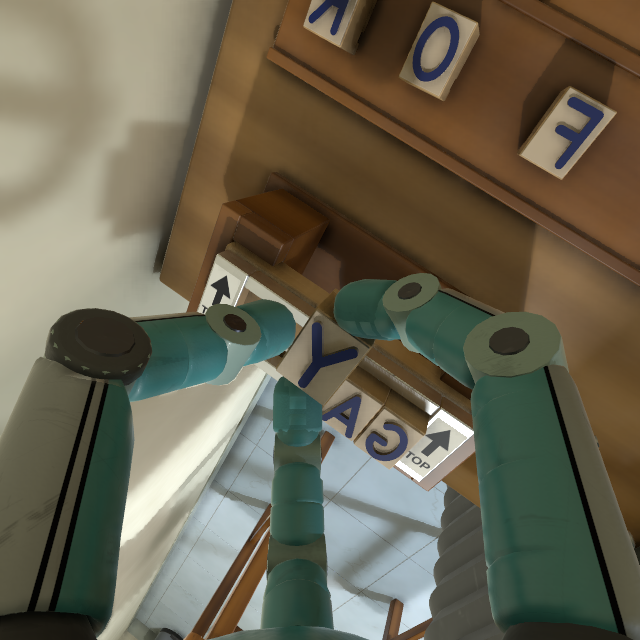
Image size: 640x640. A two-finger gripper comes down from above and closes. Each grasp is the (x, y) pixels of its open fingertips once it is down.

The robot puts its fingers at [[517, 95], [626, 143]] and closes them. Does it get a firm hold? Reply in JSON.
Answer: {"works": true}

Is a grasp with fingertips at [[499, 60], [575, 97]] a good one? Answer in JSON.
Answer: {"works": false, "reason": "finger_hits_object"}

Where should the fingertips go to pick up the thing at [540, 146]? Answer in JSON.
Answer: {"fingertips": [[516, 110], [603, 159]]}

